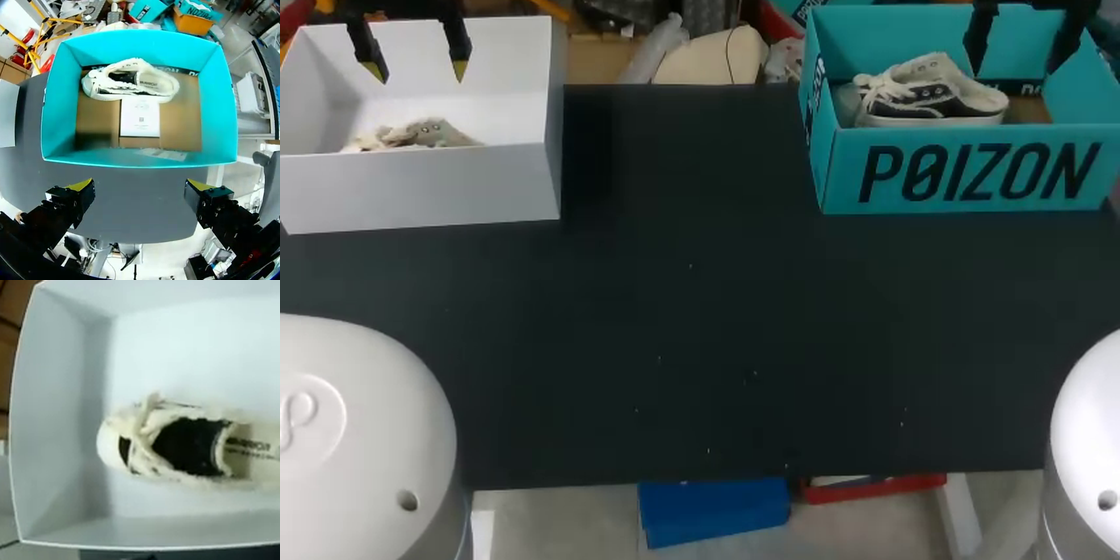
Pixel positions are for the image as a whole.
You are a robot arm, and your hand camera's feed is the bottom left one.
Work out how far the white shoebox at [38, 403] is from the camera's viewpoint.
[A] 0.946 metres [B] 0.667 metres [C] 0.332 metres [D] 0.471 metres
[C]
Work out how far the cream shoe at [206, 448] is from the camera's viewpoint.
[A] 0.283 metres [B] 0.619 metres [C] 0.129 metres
[A]
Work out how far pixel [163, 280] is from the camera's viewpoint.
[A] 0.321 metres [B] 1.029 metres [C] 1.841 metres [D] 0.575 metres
[A]
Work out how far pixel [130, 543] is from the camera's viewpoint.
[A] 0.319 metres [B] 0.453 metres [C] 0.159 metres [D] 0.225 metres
[D]
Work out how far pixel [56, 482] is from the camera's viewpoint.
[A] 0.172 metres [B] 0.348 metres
[B]
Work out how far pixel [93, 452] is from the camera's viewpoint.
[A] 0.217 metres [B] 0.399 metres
[B]
